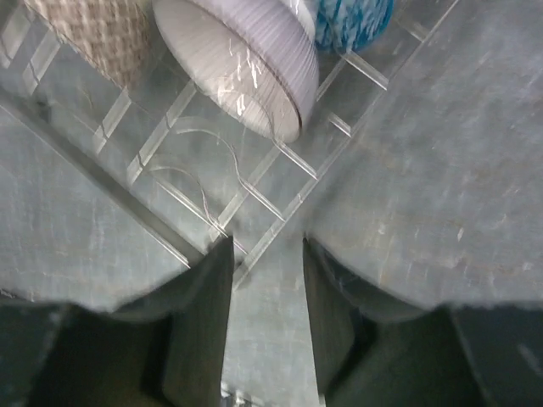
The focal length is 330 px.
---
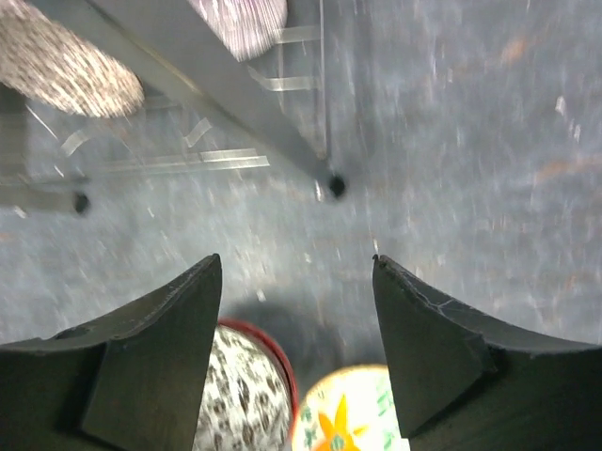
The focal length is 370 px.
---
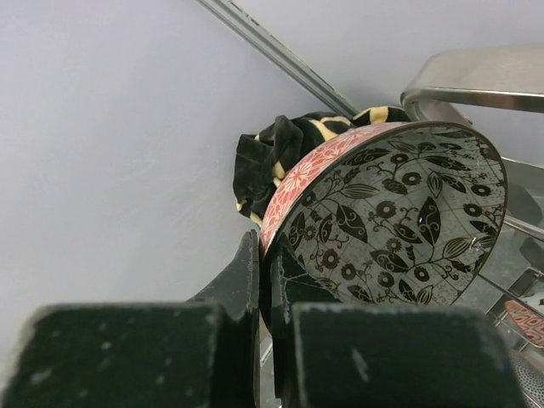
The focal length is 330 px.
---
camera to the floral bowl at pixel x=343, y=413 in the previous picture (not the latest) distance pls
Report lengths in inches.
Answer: Approximately 11.8 in.
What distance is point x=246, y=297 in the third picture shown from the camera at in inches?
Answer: Approximately 3.1 in.
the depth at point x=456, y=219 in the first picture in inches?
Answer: Approximately 10.2 in.
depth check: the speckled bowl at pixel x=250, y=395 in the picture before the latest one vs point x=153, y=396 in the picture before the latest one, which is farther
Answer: The speckled bowl at pixel x=250, y=395 in the picture before the latest one.
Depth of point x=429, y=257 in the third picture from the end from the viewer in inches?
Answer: Approximately 10.4 in.
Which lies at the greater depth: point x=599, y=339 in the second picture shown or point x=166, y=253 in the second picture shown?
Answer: Point x=166, y=253 in the second picture shown.
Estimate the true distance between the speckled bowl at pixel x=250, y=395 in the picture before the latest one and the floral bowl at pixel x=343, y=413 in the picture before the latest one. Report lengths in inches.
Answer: Approximately 3.4 in.
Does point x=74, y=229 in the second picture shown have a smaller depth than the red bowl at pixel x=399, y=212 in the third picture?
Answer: Nope.
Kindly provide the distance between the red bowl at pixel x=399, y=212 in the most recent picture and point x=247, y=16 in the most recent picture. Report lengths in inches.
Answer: Approximately 23.7 in.
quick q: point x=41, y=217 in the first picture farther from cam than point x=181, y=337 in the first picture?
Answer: Yep.
